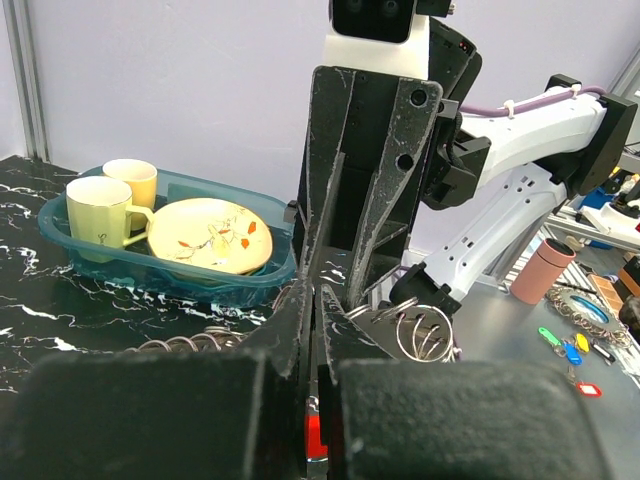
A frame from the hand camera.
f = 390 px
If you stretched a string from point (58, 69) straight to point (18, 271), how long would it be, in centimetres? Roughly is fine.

42cm

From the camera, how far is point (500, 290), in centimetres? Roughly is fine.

84cm

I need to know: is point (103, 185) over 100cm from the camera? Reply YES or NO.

NO

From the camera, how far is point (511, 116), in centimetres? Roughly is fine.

39cm

